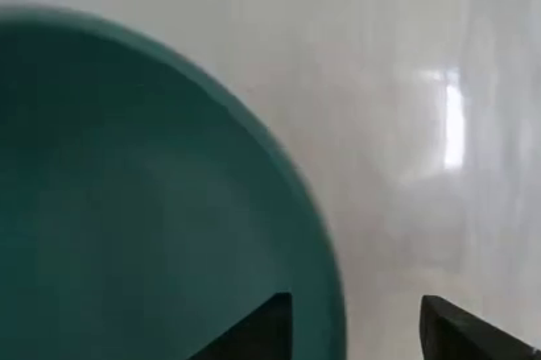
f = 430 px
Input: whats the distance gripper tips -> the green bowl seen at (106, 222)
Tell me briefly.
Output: About 0.124 m straight-line.
